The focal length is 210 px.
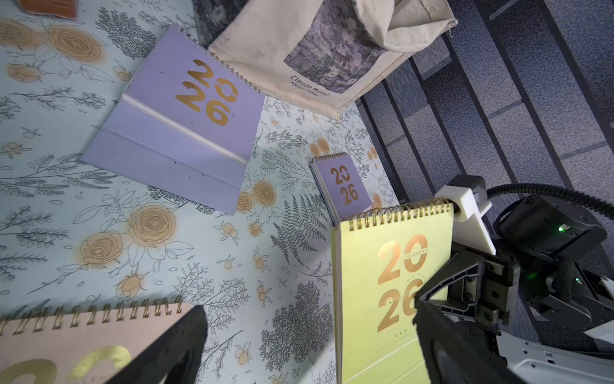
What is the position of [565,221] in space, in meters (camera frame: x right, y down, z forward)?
(0.273, 0.030, 0.229)

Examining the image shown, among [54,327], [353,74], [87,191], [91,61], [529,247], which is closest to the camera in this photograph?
[54,327]

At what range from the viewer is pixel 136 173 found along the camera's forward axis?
0.224 metres

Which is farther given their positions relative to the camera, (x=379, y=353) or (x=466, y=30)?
(x=466, y=30)

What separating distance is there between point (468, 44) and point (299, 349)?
2.478 ft

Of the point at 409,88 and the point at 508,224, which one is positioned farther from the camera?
the point at 409,88

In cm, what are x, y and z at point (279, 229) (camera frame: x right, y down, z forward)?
(-4.6, 5.6, 33.0)

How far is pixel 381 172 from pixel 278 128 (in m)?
0.395

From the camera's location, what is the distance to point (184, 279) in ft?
0.736

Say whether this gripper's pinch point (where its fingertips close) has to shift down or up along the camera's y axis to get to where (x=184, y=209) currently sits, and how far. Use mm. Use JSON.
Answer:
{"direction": "up", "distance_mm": 30}

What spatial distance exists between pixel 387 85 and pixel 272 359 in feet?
2.434

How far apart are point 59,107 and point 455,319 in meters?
0.444

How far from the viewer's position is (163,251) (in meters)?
0.220

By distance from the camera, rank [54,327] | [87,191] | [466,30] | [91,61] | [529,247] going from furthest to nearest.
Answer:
[466,30] → [529,247] → [91,61] → [87,191] → [54,327]

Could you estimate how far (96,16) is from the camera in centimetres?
24.9

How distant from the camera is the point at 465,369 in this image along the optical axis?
6.6 cm

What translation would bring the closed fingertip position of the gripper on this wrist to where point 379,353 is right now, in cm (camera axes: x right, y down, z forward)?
(6.7, 9.7, 11.4)

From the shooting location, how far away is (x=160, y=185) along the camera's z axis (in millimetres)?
236

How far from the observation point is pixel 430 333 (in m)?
0.084

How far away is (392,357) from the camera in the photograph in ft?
0.724

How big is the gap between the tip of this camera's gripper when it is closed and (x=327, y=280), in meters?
0.283

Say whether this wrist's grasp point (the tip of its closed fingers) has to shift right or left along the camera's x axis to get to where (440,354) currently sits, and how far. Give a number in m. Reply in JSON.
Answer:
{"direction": "right", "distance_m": 0.048}

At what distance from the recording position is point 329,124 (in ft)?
1.815

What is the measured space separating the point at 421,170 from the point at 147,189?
2.328 feet

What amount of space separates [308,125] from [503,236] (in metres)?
0.378

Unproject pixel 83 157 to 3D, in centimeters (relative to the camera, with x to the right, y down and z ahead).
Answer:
(-20.9, -2.9, 19.8)

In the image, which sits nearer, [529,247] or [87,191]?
[87,191]
